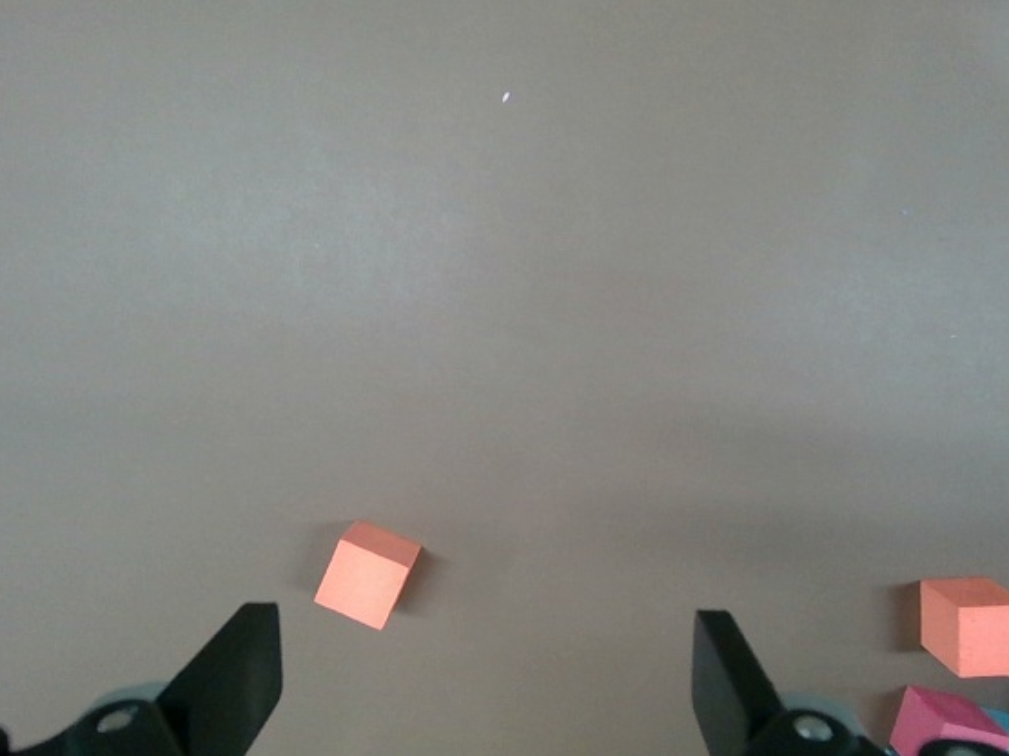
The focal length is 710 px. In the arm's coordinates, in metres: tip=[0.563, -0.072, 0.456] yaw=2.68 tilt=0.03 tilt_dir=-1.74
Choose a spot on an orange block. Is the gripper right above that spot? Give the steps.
Orange block: pixel (371, 564)
Spot straight below the gripper: (526, 421)
Gap right in the image ≈ -0.129 m
Gap up in the image ≈ -0.111 m
Image right, in the arm's axes = (cos(yaw), sin(yaw)) = (cos(2.68), sin(2.68)) = (-0.895, 0.445)
Image up, in the arm's axes = (-sin(yaw), cos(yaw)) = (-0.445, -0.895)
Move = gap right · image right + gap up · image up = -0.129 · (-0.895, 0.445) + (-0.111) · (-0.445, -0.895) = (0.165, 0.042) m
Target = tip + move = (0.563, -0.072) + (0.165, 0.042) = (0.728, -0.030) m
Length of the move = √(0.165² + 0.042²) = 0.170 m
Lined up (within 0.02 m)? 0.170 ≥ 0.02, so no
